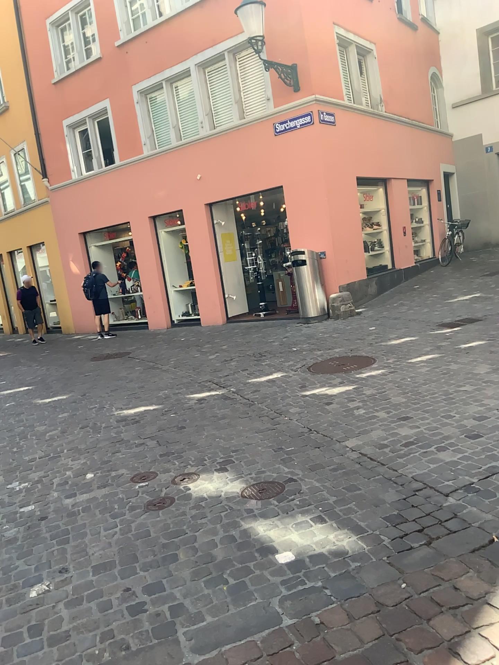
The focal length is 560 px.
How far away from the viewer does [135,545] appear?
2697mm

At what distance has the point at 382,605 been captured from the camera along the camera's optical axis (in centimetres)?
202

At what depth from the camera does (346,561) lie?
7.64 feet

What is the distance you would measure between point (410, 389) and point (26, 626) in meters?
3.37

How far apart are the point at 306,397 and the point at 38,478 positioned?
7.45 feet

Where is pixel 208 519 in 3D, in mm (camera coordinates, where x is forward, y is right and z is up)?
(2852, -219, -971)

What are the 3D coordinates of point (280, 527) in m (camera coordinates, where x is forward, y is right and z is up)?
(2.68, 0.15, -0.95)

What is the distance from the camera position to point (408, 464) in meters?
3.20

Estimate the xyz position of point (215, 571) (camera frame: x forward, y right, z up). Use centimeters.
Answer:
(238, -15, -103)

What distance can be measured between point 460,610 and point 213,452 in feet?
7.19

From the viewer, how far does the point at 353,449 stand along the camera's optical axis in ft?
11.7

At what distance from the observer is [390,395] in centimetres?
461

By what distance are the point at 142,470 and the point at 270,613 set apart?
182cm

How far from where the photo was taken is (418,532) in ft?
8.14

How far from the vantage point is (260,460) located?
3617 mm

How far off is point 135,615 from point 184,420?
2650mm

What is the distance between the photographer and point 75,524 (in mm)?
3037
